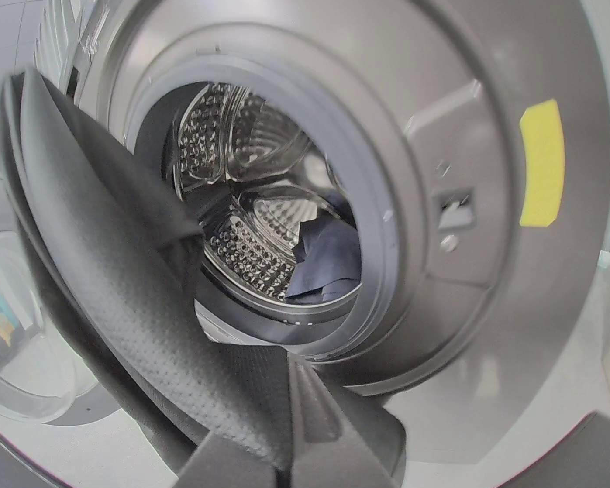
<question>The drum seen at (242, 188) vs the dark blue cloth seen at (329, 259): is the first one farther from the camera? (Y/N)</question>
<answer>Y</answer>
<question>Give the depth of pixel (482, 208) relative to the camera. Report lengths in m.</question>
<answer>0.104 m</answer>
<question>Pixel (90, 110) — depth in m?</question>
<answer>0.187 m</answer>
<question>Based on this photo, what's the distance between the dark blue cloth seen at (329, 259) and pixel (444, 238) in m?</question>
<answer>0.222 m</answer>
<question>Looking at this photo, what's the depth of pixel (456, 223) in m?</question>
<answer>0.115 m</answer>
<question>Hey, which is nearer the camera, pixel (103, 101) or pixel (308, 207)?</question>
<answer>pixel (103, 101)</answer>
